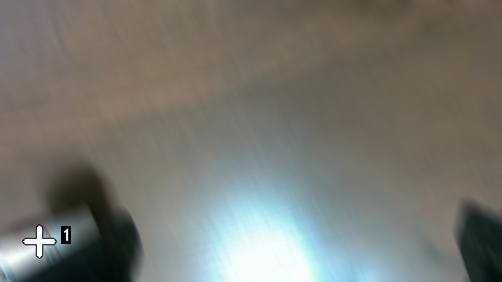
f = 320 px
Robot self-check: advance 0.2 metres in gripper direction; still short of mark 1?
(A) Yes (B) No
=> (B) No
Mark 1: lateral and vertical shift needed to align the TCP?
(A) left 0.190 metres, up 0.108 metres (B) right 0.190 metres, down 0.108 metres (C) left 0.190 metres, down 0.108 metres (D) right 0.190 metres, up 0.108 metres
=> (C) left 0.190 metres, down 0.108 metres
